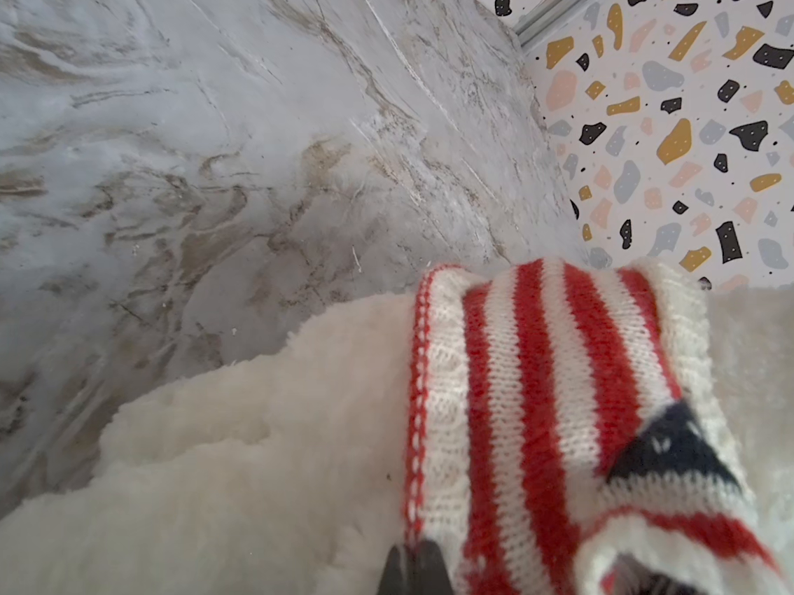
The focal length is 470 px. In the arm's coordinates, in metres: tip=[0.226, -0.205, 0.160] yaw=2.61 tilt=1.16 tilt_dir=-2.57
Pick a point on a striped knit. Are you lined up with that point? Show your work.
Striped knit: pixel (582, 501)
Where the gripper would land if lowered straight down: (408, 579)
Offset right in the image ~ 0.013 m
Offset up in the image ~ 0.013 m
Image right, in the arm's axes = (cos(yaw), sin(yaw)) = (cos(2.61), sin(2.61)) = (-0.862, 0.507)
Image up, in the arm's axes = (-sin(yaw), cos(yaw)) = (-0.507, -0.862)
Move = offset right * image right + offset up * image up = 0.013 * (-0.862, 0.507) + 0.013 * (-0.507, -0.862) = (-0.018, -0.005) m
New position = tip + move = (0.226, -0.205) + (-0.018, -0.005) = (0.208, -0.210) m
Length of the move = sqrt((-0.018)**2 + (-0.005)**2) = 0.019 m
Lined up (within 0.02 m)? 0.019 < 0.02, so yes
